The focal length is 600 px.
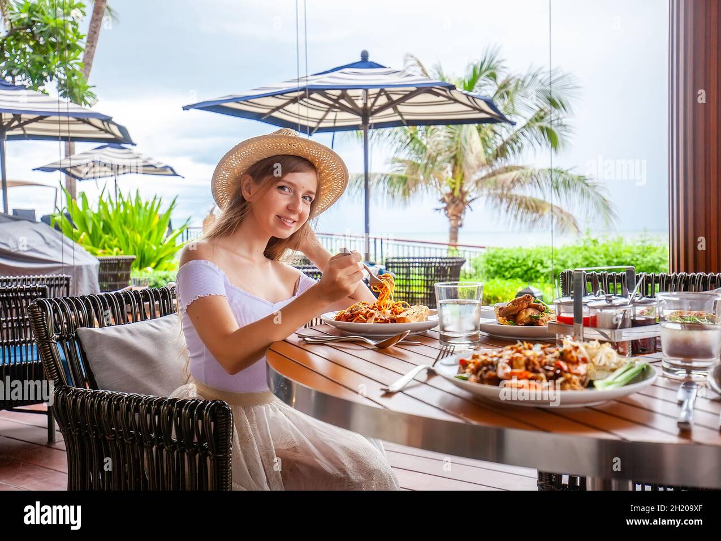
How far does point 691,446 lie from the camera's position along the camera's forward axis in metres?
0.70

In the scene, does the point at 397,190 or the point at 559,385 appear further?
the point at 397,190

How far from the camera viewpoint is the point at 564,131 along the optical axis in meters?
13.9

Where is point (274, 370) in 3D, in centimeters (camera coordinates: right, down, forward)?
(-16, 18, 112)

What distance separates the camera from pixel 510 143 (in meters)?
14.0

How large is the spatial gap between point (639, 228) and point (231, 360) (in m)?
45.5

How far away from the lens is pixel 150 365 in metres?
1.66

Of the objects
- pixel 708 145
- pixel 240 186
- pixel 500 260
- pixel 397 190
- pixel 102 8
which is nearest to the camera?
pixel 240 186

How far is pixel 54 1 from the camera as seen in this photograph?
553cm

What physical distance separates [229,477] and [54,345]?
0.62 meters

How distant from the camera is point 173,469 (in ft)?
3.86

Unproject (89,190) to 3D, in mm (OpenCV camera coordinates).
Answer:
(-2576, -755, 5726)

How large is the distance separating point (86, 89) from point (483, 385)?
6.09 m

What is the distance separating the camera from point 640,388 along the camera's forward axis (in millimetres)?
824

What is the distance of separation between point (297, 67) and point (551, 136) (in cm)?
971

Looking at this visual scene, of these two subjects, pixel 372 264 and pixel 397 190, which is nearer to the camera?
pixel 372 264

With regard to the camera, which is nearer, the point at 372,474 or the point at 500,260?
the point at 372,474

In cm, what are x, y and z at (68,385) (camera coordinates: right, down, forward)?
(-69, 27, 143)

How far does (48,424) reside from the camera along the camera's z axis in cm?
294

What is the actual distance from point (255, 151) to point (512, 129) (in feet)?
42.9

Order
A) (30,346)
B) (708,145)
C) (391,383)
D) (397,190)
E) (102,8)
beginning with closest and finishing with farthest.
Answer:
(391,383) < (30,346) < (708,145) < (102,8) < (397,190)
